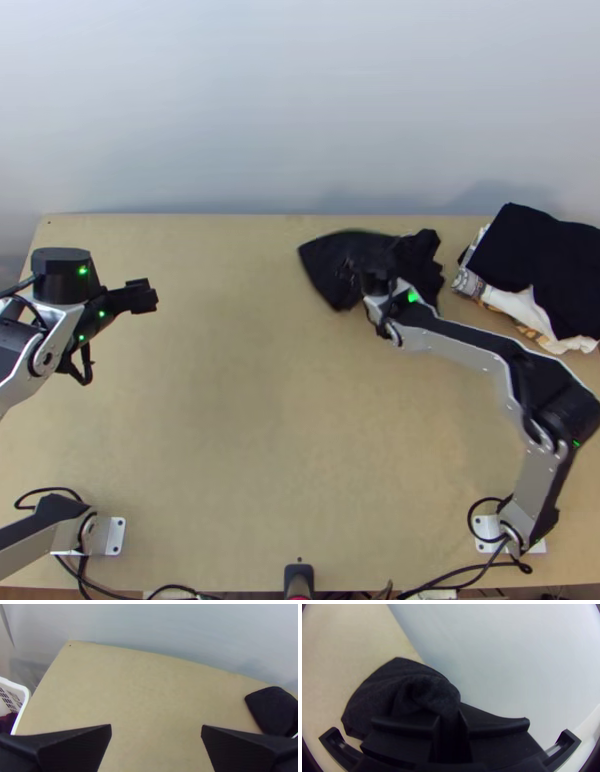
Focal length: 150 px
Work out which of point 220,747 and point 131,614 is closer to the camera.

Point 220,747

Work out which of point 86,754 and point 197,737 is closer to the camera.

Point 86,754

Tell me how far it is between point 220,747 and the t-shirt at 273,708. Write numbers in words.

Four hundred sixty-seven millimetres

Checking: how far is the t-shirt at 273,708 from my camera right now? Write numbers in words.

Three hundred seventy-two millimetres

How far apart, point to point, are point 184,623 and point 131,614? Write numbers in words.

One hundred fifty-six millimetres

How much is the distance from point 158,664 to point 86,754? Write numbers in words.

Four hundred three millimetres

